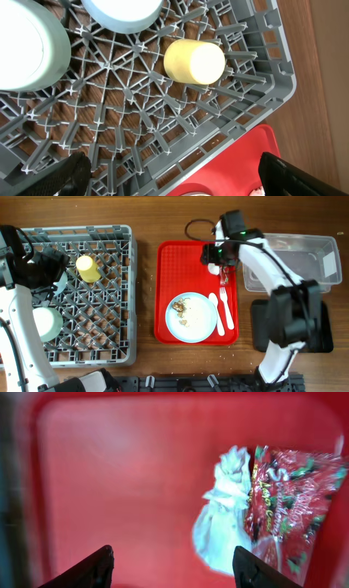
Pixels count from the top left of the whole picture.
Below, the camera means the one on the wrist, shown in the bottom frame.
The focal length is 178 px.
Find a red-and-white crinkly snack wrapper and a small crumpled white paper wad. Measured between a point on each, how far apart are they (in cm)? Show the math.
Red-and-white crinkly snack wrapper: at (283, 495), depth ≈ 12.0 cm
Small crumpled white paper wad: at (223, 523), depth ≈ 11.3 cm
Offset in the image plane ≈ 4.6 cm
Depth offset = 12.0 - 11.3 = 0.7 cm
Total distance = sqrt(offset in the image plane^2 + depth offset^2) = sqrt(4.6^2 + 0.7^2) = 4.7 cm
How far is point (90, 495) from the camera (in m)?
0.185
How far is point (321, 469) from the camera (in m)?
0.112
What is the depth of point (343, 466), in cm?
11.0
